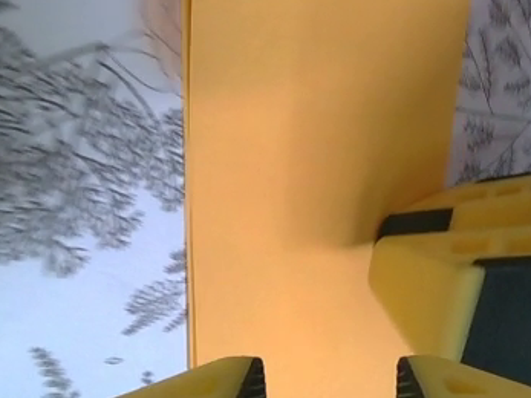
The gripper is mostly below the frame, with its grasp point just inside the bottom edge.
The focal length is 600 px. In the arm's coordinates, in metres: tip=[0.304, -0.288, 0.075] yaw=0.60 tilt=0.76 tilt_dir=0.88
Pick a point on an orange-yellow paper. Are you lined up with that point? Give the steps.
Orange-yellow paper: at (326, 28)
Going straight down, the gripper lands at: (154, 266)
Gap right in the image: about 0.051 m
Gap up in the image: about 0.052 m
Image right, in the arm's axes = (cos(yaw), sin(yaw)) = (cos(0.60), sin(0.60)) = (0.825, 0.565)
Image up, in the arm's axes = (-sin(yaw), cos(yaw)) = (-0.565, 0.825)
Move = gap right * image right + gap up * image up = 0.051 * (0.825, 0.565) + 0.052 * (-0.565, 0.825) = (0.013, 0.072) m
Target = tip + move = (0.304, -0.288) + (0.013, 0.072) = (0.317, -0.216) m
Distance to move = sqrt(0.013^2 + 0.072^2) = 0.073 m
Lined up (within 0.02 m)? 0.073 >= 0.02, so no
